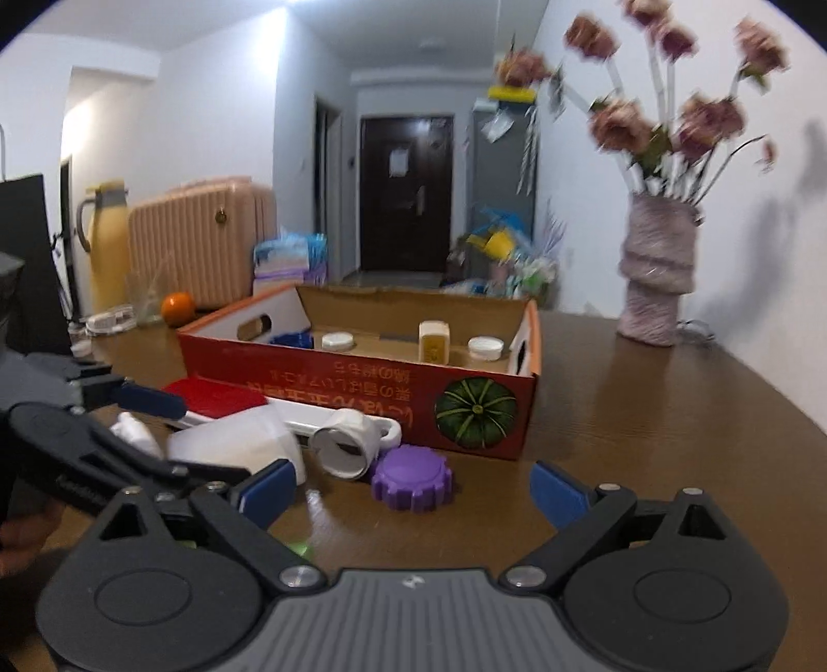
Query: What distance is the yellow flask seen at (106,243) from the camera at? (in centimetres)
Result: 58.6
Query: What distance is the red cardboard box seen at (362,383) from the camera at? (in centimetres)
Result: 28.2
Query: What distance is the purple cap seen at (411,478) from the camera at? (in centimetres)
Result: 23.2
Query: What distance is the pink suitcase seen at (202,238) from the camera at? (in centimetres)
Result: 56.7
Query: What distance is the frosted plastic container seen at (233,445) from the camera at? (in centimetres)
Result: 22.0
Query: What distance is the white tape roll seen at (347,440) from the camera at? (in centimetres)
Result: 25.1
